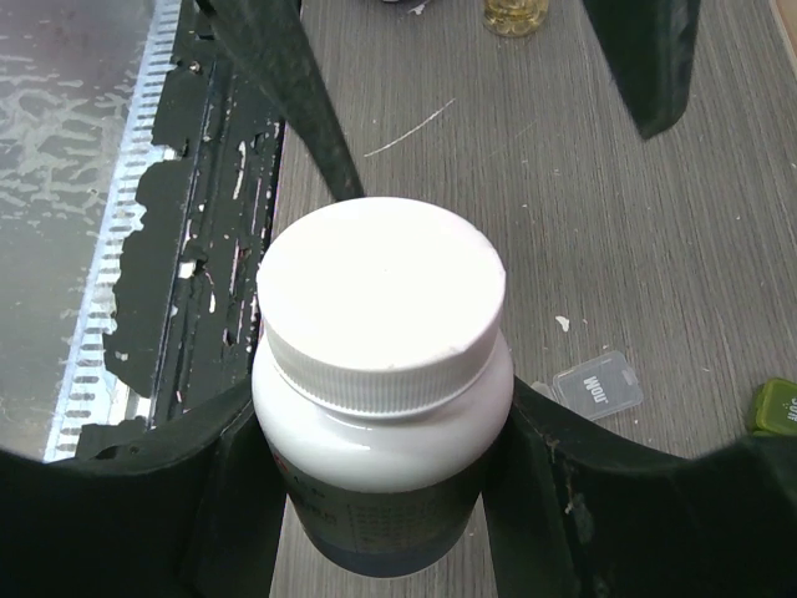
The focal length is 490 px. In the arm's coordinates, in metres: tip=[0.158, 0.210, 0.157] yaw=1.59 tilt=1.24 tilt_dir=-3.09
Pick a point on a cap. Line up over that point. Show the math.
Cap: at (380, 289)
Where the gripper would land: (384, 363)
Error right in the image ≈ 0.006 m
Error up in the image ≈ -0.007 m, after correcting for the viewing angle (in raw pixels, the point is above the landing spot)
Image right, in the arm's axes = (cos(yaw), sin(yaw)) = (cos(1.59), sin(1.59)) = (-0.019, 1.000)
Image up, in the arm's axes = (-sin(yaw), cos(yaw)) = (-1.000, -0.019)
Move = error right × image right + error up × image up = 0.006 × (-0.019, 1.000) + (-0.007) × (-1.000, -0.019) = (0.007, 0.006) m
Goal = tip + move = (0.158, 0.210) + (0.007, 0.006) = (0.165, 0.216) m
Distance to move = √(0.007² + 0.006²) = 0.009 m
Already lined up (within 0.02 m)? 0.009 < 0.02, so yes
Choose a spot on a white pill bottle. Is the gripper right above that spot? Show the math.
White pill bottle: at (382, 376)
Where the gripper would land: (384, 363)
Error right in the image ≈ 0.007 m
Error up in the image ≈ -0.021 m
Image right, in the arm's axes = (cos(yaw), sin(yaw)) = (cos(1.59), sin(1.59)) = (-0.019, 1.000)
Image up, in the arm's axes = (-sin(yaw), cos(yaw)) = (-1.000, -0.019)
Move = error right × image right + error up × image up = 0.007 × (-0.019, 1.000) + (-0.021) × (-1.000, -0.019) = (0.021, 0.007) m
Goal = tip + move = (0.158, 0.210) + (0.021, 0.007) = (0.179, 0.217) m
Distance to move = √(0.021² + 0.007²) = 0.022 m
Lined up (within 0.02 m)? 0.022 ≥ 0.02, so no
